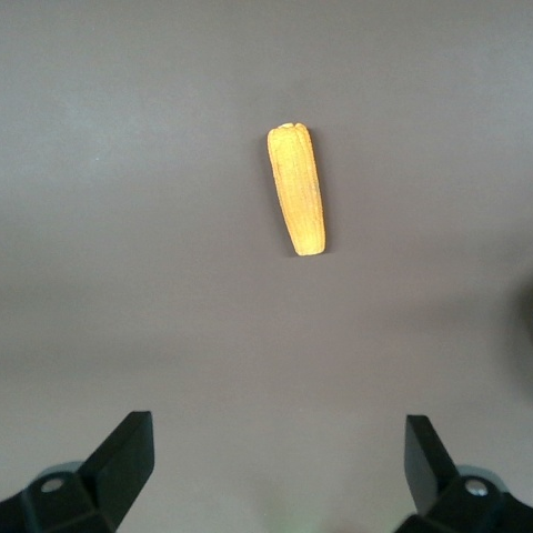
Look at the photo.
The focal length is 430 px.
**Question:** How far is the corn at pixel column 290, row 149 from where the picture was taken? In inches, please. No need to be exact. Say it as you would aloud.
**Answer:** Nineteen inches.

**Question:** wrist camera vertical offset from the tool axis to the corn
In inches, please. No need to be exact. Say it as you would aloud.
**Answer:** Up: six inches.

